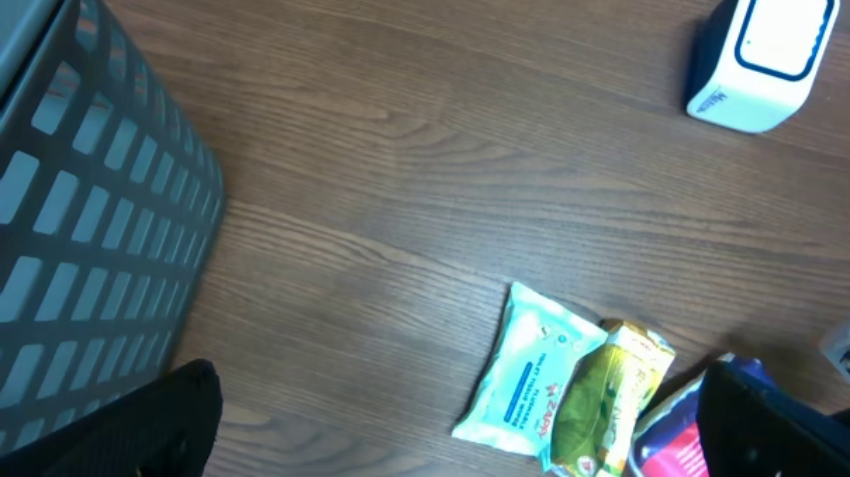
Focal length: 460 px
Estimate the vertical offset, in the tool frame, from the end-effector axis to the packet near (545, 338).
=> Down 0.175 m.
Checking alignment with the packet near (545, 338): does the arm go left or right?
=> Right.
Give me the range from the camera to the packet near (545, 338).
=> Approximately 0.373 m.
